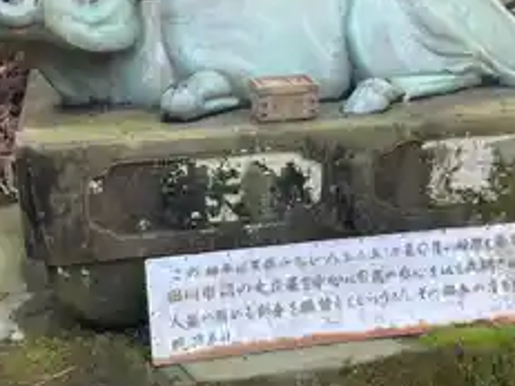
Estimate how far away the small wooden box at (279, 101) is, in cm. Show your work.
Edges: (249, 98), (318, 98)
Physical size ~ 17.3 cm
Size in the image = 318 - 249 = 69 px
Focal length ~ 980 px
Distance = focal length * physical size / size in the image = 980 * 17.3 / 69 = 245.7 cm
